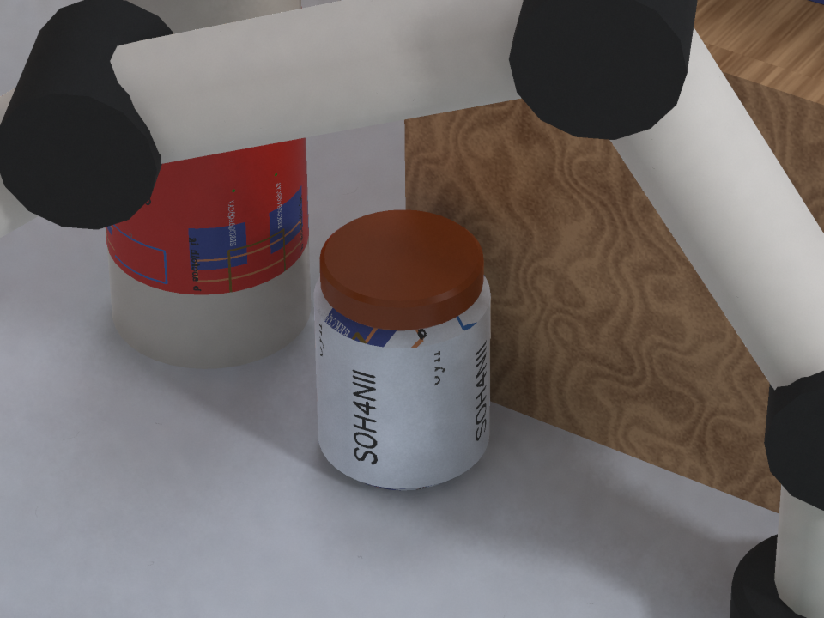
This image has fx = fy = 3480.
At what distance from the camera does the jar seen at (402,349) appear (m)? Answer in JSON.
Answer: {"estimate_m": 1.38}
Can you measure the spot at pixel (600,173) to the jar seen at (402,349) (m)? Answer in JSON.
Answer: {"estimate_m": 0.11}
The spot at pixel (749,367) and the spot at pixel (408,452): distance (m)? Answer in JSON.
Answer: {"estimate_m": 0.14}
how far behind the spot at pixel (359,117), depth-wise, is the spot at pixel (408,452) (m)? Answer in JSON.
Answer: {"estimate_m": 0.19}
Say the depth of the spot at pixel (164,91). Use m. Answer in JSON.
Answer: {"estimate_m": 1.25}
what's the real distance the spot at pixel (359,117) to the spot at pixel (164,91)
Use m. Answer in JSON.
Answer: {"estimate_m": 0.07}
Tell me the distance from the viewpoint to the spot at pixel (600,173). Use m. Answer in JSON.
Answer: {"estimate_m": 1.38}
